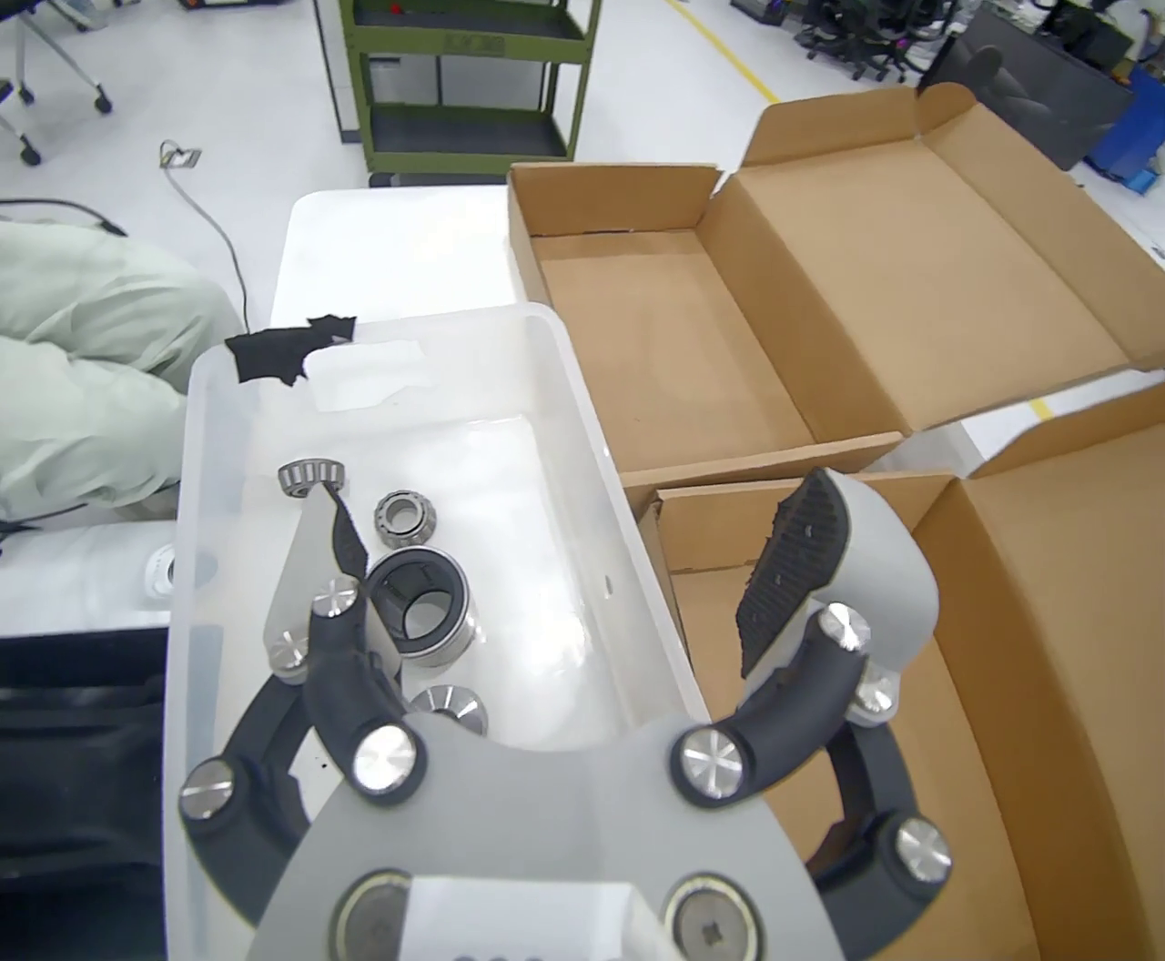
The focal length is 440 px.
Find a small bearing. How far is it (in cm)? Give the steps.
Location: (406, 520)
Edges: (375, 524), (435, 514)
Size in pixels = sqrt((435 - 375)**2 + (524 - 514)**2) = 61 px
Real size ~ 3.7 cm
Depth = focal length * real size / size in pixels = 440 * 3.7 / 61 = 26.7 cm
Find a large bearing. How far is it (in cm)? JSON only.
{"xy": [426, 607], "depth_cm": 23.4}
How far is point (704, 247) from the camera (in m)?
0.447
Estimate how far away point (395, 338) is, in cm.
24.4
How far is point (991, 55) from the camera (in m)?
1.925
